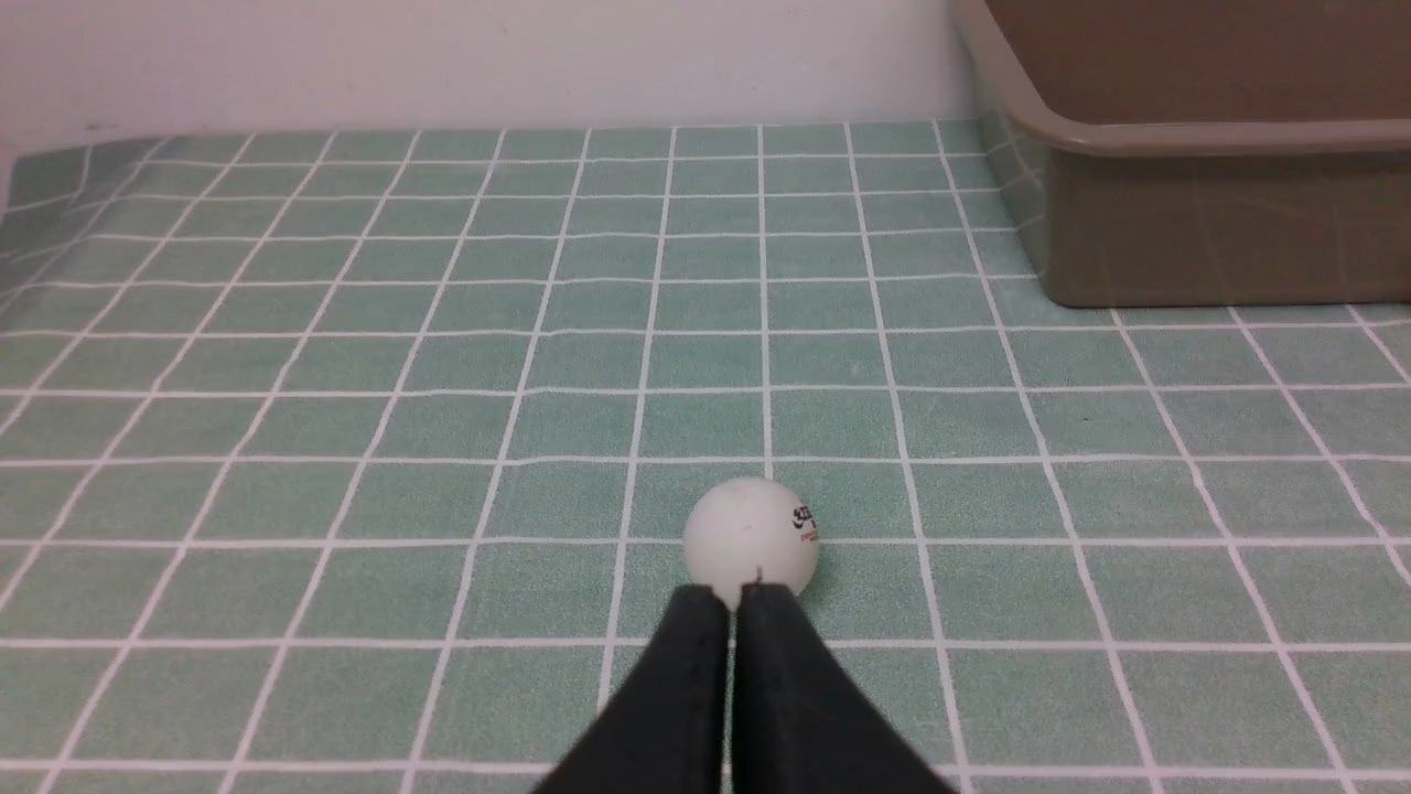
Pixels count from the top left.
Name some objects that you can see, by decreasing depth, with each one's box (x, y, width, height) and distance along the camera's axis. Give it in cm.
- brown bin: [952, 0, 459, 308]; 32.5 cm
- white ball: [683, 476, 137, 135]; 27.1 cm

